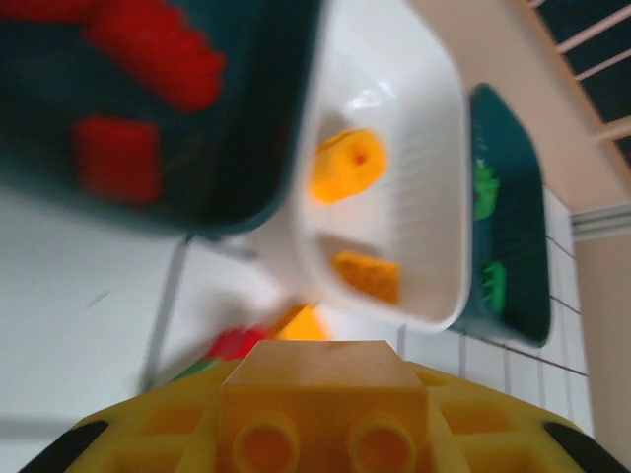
Query: how far point [462, 102] from point [236, 155]
Use m. Reply in plain English.
Result: The actual distance between point [462, 102] and point [236, 155] is close to 0.217 metres.
Query: what depth is point [28, 379] at
Use m. Reply in plain English.
Result: The distance between the lens and point [28, 379] is 0.158 metres.
Query: Let me know how far beyond point [50, 407] point [387, 80] sits along the viewing direction. Use m. Reply in plain English.
Result: The depth of point [387, 80] exceeds that of point [50, 407] by 0.197 metres.
Query: Depth ordering question: point [236, 155] in front of point [419, 182] relative to the camera? Yes or no?
Result: Yes
Query: Point [462, 102] is how far from the camera (m)? Reply in plain English.
Result: Relative to the camera, point [462, 102] sits at a depth of 0.335 metres.
Query: From the camera's point of view, is point [590, 23] more than 0.8 metres away? Yes or no?
Result: No
Query: How far off is point [590, 23] from point [419, 182] (m)? Reply in plain English.
Result: Straight-line distance, point [419, 182] to point [590, 23]: 0.250 metres.
Query: Distance, point [28, 379] to point [387, 80] (m)? Reply in plain English.
Result: The straight-line distance between point [28, 379] and point [387, 80] is 0.341 metres.
